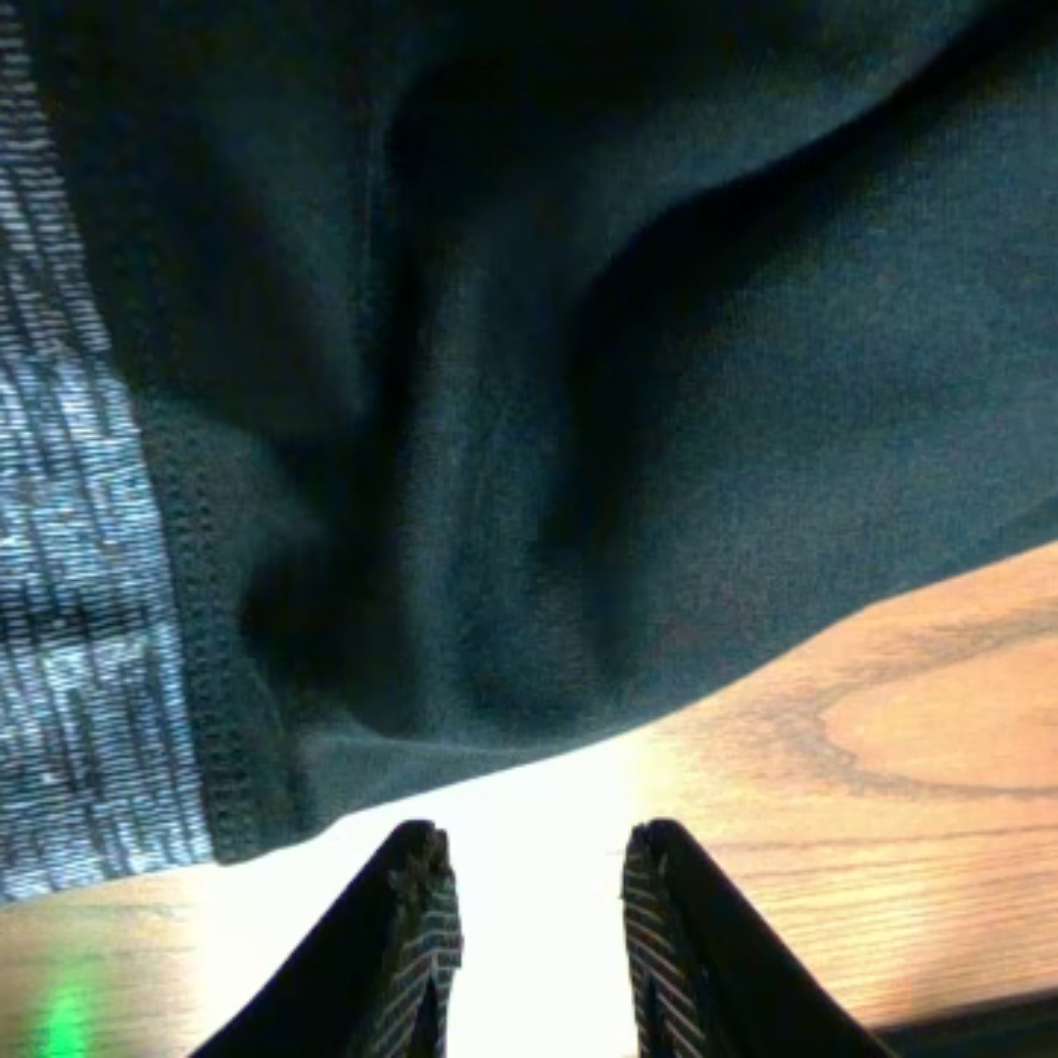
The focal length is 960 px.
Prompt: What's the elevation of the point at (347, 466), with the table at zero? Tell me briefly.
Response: Its height is 0.0 centimetres.

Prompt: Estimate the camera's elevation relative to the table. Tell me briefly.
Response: The camera is at 9.3 centimetres.

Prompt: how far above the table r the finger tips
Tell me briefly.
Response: The drop is 4.5 centimetres.

